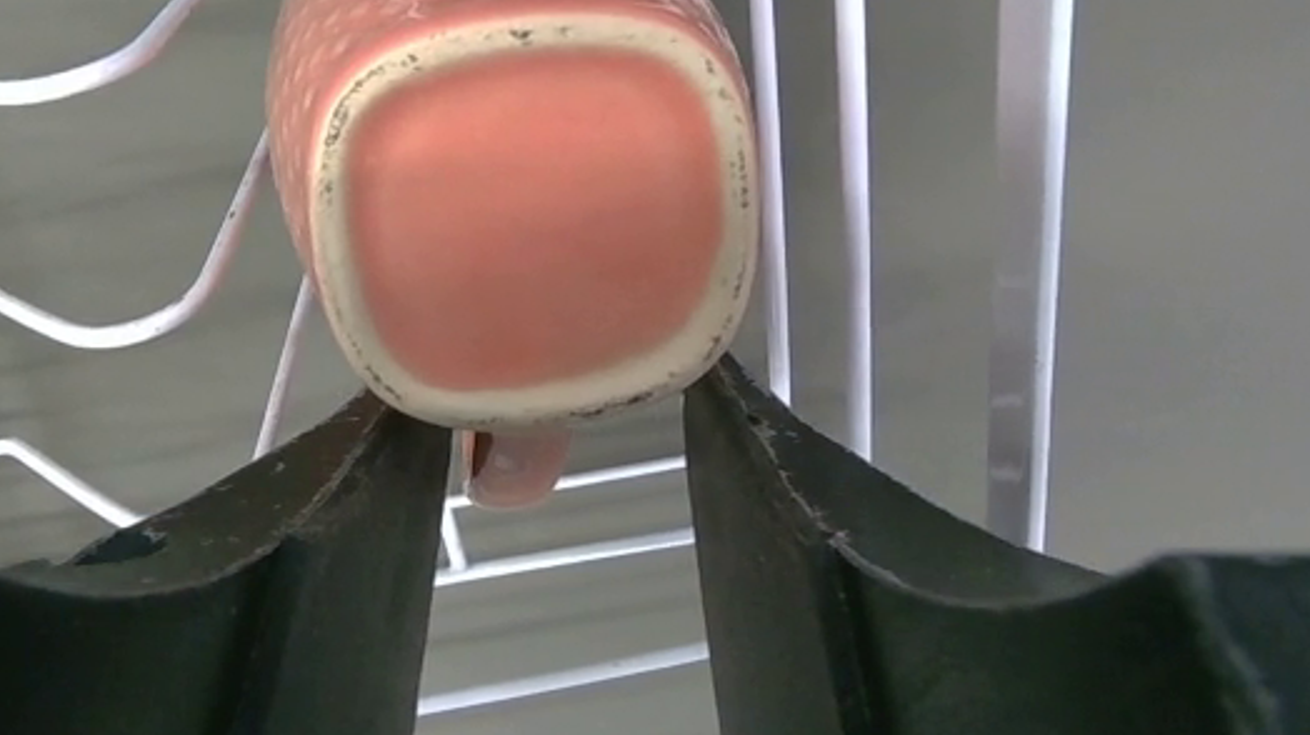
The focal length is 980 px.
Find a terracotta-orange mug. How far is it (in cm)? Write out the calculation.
Position in the image: (508, 103)
Opposite edges: (283, 209), (739, 67)
Apparent size = sqrt((739 - 283)^2 + (209 - 67)^2) = 478 px
True size: about 4.6 cm
Depth = focal length * true size / apparent size = 980 * 4.6 / 478 = 9.4 cm
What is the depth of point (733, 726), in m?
0.106
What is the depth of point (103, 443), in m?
0.220
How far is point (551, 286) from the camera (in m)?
0.096
